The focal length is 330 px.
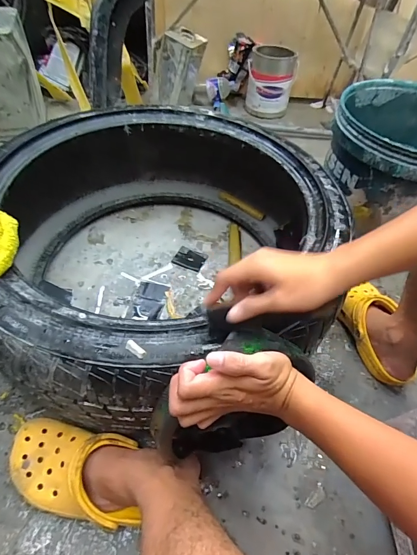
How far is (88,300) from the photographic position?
710mm

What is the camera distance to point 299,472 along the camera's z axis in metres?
0.526

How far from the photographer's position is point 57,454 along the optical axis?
0.471 m

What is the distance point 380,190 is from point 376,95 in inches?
10.85

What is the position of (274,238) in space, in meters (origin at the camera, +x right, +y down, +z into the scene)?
(0.162, -0.096, 0.817)

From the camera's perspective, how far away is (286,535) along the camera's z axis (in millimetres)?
479

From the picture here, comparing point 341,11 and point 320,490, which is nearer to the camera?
point 320,490

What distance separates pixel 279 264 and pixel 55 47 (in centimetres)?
133.7

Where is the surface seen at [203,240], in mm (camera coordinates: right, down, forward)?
(-13, -95, 850)

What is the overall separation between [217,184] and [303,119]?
2.254 ft

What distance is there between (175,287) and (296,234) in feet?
1.065

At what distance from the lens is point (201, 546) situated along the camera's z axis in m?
0.271

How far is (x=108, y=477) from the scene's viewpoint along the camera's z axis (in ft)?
1.420

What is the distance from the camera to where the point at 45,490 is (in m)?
0.455

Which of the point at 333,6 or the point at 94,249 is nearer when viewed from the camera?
the point at 94,249

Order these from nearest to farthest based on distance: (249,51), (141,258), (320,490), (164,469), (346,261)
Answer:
1. (346,261)
2. (164,469)
3. (320,490)
4. (141,258)
5. (249,51)

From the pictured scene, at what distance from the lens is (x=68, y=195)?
844 mm

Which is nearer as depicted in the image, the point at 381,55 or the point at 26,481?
the point at 26,481

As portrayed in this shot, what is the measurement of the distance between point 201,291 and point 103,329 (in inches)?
14.95

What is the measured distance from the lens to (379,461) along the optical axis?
245 millimetres

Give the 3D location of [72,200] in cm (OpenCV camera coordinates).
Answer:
(-35.2, -20.0, 85.9)

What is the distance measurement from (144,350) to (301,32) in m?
1.450

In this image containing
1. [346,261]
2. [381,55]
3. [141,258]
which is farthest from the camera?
[381,55]
